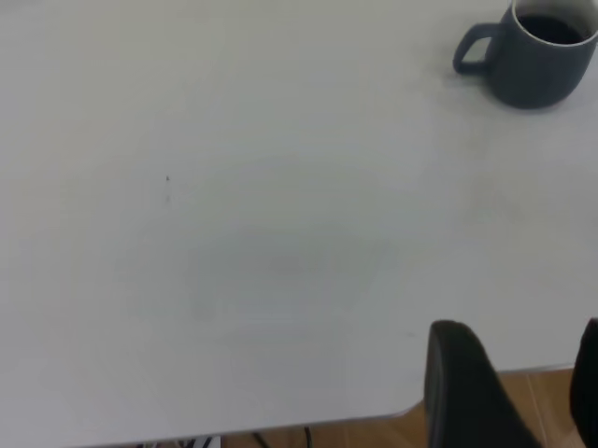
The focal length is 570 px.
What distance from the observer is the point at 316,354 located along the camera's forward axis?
0.47 m

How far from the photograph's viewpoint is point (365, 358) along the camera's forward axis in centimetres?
47.0

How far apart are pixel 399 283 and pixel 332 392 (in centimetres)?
11.0

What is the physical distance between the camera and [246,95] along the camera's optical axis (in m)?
0.59

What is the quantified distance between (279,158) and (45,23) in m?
0.32

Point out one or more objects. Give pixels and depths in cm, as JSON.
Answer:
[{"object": "cup", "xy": [537, 58], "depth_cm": 51.7}]

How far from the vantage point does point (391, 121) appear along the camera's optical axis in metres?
0.57

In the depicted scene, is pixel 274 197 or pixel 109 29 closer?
pixel 274 197

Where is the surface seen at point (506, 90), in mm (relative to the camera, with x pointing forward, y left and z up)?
(563, -197, 138)

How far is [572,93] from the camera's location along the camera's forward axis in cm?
57.8

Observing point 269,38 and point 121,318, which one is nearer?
point 121,318

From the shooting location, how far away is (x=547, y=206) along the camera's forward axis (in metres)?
0.53

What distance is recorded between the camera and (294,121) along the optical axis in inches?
22.50

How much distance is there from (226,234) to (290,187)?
7.5 cm

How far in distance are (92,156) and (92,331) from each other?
0.579 feet

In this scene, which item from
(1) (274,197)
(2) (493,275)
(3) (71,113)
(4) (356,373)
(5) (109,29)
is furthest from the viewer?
(5) (109,29)

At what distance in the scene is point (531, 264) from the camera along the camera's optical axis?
50.1 centimetres

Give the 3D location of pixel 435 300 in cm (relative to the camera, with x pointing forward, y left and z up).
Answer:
(49.0, -11.1, -5.9)
